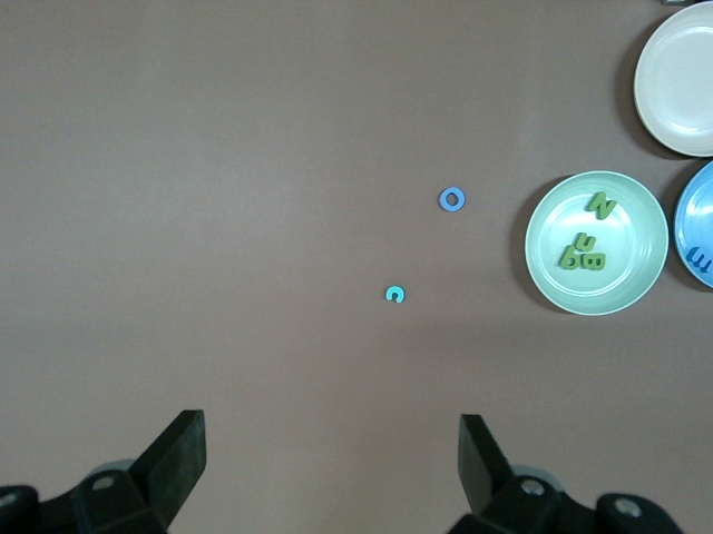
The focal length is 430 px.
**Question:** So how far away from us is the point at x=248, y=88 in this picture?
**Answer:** about 589 millimeters

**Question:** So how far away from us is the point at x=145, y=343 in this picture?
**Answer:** about 622 millimeters

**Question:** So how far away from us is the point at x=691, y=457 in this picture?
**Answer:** about 644 millimeters

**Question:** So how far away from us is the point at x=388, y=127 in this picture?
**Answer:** about 596 millimeters

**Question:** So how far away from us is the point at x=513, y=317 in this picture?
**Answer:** about 622 millimeters

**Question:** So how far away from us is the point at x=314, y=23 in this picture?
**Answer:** about 582 millimeters

